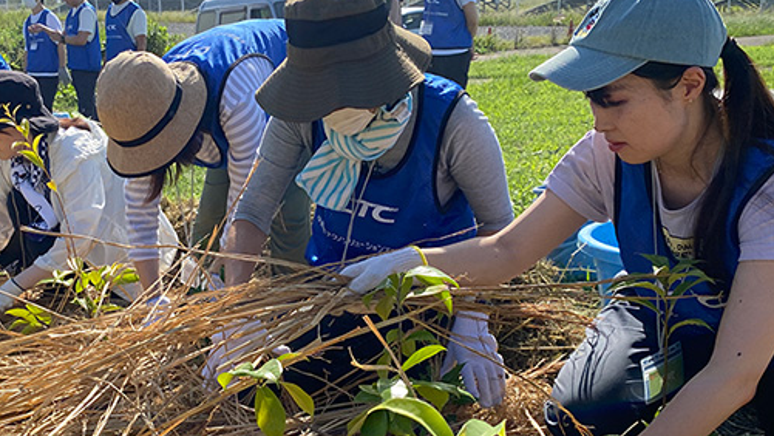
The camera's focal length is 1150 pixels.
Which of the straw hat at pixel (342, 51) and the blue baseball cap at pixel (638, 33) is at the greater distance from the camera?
the straw hat
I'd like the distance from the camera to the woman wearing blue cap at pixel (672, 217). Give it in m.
1.82 metres
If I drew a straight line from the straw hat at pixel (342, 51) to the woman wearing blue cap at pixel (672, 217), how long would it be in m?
0.63 metres
